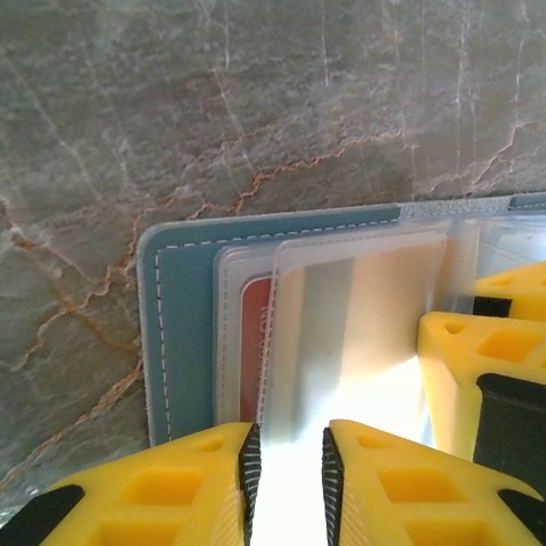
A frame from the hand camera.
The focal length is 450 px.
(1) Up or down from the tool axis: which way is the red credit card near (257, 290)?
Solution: In the tool frame, the vertical direction toward the red credit card near (257, 290) is up.
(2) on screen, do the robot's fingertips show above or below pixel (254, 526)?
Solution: The robot's fingertips appear above pixel (254, 526) in the picture.
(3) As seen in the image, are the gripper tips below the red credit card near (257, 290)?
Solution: Yes.
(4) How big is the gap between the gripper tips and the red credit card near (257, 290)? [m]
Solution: Measured at the fingertips, my distance to the red credit card near (257, 290) is 0.03 metres.
